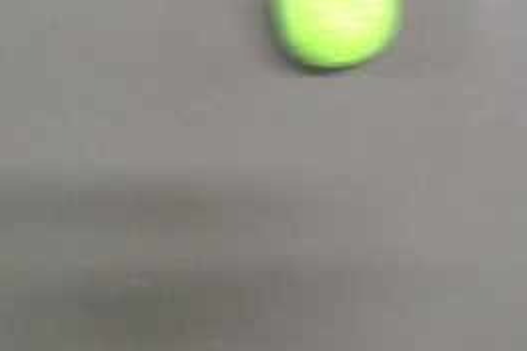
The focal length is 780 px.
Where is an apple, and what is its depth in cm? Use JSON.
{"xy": [337, 5], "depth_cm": 41.5}
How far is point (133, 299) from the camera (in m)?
0.509
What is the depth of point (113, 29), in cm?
48.0
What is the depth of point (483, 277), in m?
0.509
